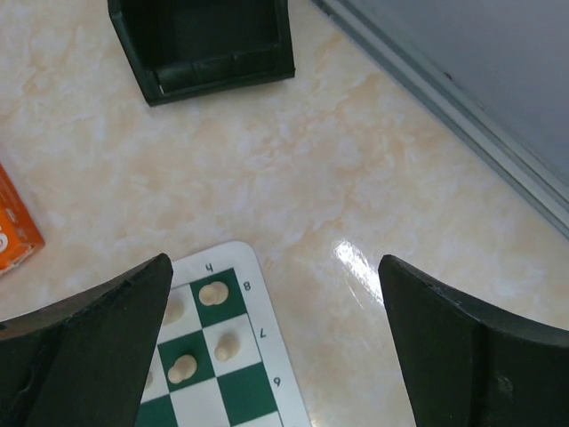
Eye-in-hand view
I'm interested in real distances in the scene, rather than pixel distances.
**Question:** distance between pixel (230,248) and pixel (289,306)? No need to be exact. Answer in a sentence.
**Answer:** The distance separating pixel (230,248) and pixel (289,306) is roughly 6cm.

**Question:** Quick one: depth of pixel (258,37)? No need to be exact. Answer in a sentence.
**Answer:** Seen from the camera, pixel (258,37) lies at a depth of 30cm.

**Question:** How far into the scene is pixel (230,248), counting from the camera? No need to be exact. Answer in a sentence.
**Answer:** Pixel (230,248) has a depth from the camera of 28cm.

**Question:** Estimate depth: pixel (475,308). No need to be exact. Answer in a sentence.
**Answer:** From the lens, pixel (475,308) is about 9cm away.

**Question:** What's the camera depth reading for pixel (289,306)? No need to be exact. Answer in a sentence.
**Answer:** The photo places pixel (289,306) at a depth of 27cm.

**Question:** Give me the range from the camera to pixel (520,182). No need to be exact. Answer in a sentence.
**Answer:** The camera is separated from pixel (520,182) by 28cm.

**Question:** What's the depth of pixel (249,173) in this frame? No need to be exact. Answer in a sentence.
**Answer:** Measured from the camera, pixel (249,173) is 29cm away.

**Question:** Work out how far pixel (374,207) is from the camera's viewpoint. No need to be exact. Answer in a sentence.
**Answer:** From the viewpoint of this photo, pixel (374,207) is 28cm away.

